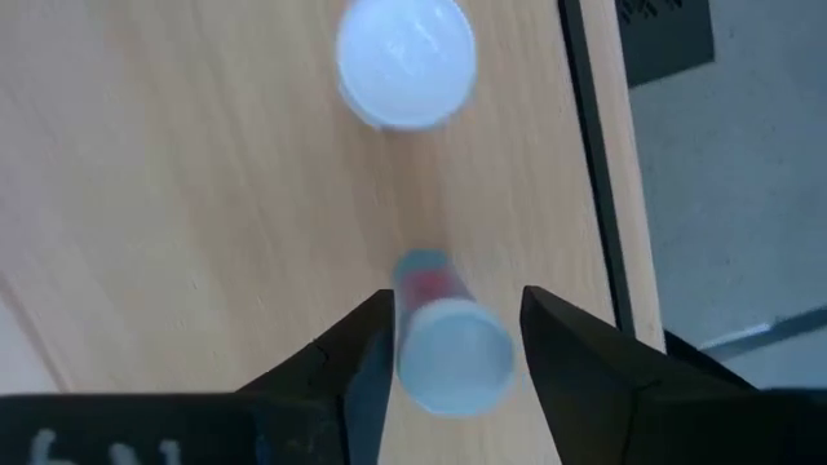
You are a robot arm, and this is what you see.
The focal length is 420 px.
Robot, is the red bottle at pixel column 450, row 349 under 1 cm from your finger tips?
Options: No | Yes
No
